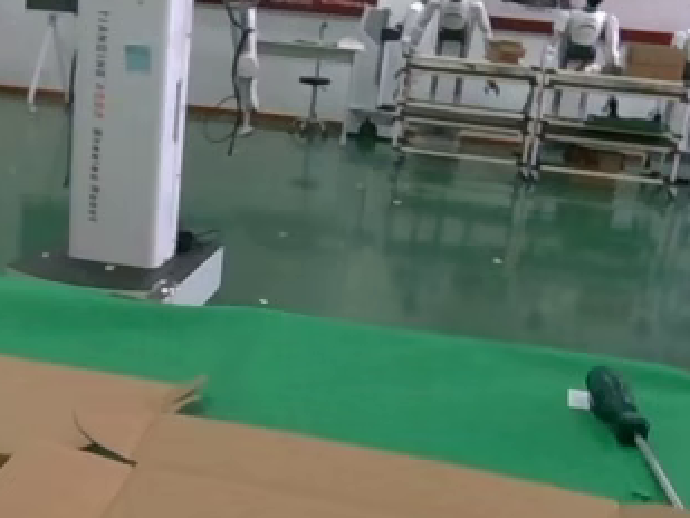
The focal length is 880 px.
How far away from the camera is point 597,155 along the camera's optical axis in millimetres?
6524

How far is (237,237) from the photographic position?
4139 mm

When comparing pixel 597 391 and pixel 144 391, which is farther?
pixel 597 391

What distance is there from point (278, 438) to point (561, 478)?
0.730ft

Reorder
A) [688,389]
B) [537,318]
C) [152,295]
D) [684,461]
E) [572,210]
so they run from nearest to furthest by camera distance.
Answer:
[684,461], [688,389], [152,295], [537,318], [572,210]

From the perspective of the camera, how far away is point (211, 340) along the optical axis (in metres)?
0.739

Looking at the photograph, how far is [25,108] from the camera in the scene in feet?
22.598

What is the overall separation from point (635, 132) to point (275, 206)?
295.8 cm

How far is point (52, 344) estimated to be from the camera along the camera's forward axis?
2.264ft

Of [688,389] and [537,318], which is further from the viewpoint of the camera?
[537,318]

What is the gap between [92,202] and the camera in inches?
99.66

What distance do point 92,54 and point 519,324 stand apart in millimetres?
1916

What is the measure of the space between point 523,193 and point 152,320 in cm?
523.7

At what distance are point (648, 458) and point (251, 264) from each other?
323.5cm

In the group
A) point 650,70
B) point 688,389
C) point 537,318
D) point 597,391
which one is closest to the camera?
point 597,391

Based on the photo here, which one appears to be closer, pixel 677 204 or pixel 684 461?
pixel 684 461

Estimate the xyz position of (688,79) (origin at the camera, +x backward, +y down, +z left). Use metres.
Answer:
(-6.296, -1.240, -2.368)

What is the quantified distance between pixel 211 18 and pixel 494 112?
215.9cm

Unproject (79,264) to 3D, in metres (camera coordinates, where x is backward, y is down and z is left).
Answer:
(-2.531, 0.017, 0.785)

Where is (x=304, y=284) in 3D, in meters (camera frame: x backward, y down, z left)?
(-3.605, 0.108, 0.170)

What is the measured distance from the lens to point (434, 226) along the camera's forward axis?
15.620 ft

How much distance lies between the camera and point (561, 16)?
21.773 feet

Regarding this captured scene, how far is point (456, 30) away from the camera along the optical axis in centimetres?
659.4
